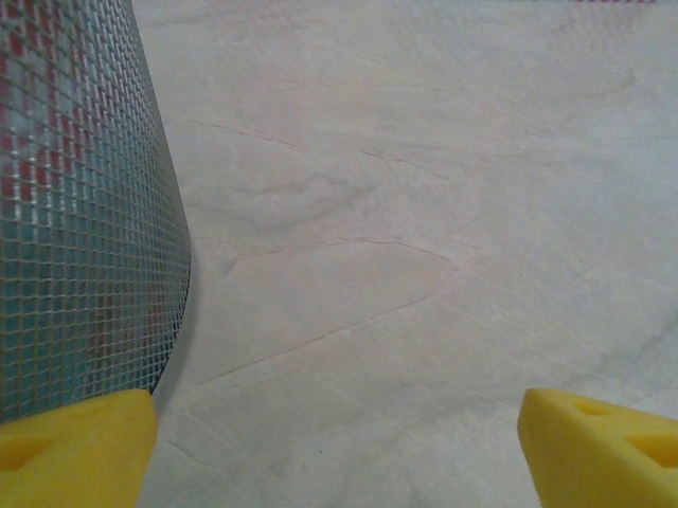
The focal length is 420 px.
Input: Find the distance between the point at [310, 149] and the camera. (in meters) Roughly is fine.
Output: 0.23
Input: Find the distance between the point at [152, 372] and the camera. (in meters) Roughly is fine.
Output: 0.14
Input: Find the distance between the point at [96, 451] and the camera. (in meters) Roughly is fine.
Output: 0.07
Input: Find the distance between the point at [644, 198] and the camera. (in meters) Roughly is fine.
Output: 0.22
Input: Find the distance between the point at [638, 213] and the camera. (in meters) Roughly is fine.
Output: 0.21
Input: Find the distance between the point at [533, 402] and the camera. (in meters) Roughly is fine.
Output: 0.09
